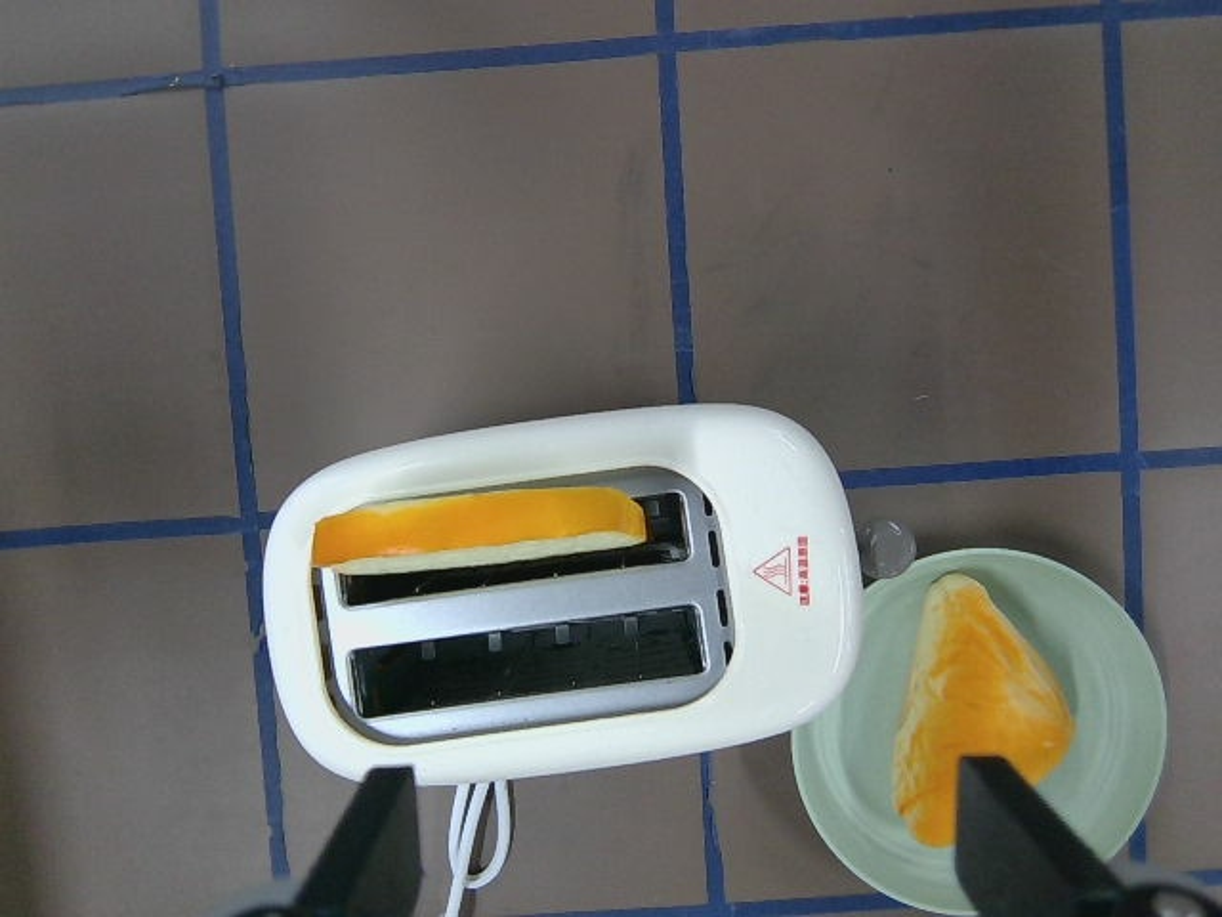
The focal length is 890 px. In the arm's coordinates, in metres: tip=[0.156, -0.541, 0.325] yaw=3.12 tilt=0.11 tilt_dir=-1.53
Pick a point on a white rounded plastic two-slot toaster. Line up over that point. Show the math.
White rounded plastic two-slot toaster: pixel (701, 639)
Spot straight below the gripper: (653, 616)
Offset right in the picture ≈ 0.017 m
Offset up in the picture ≈ -0.009 m
Picture right, in the arm's axes = (cos(yaw), sin(yaw)) = (cos(3.12), sin(3.12)) = (-1.000, 0.022)
Picture up, in the arm's axes = (-sin(yaw), cos(yaw)) = (-0.022, -1.000)
Move = offset right × picture right + offset up × picture up = 0.017 × (-1.000, 0.022) + (-0.009) × (-0.022, -1.000) = (-0.017, 0.009) m
Goal = tip + move = (0.156, -0.541) + (-0.017, 0.009) = (0.139, -0.532) m
Length of the move = √((-0.017)² + 0.009²) = 0.019 m
Lined up before the move (within 0.02 m)? 0.019 < 0.02, so yes
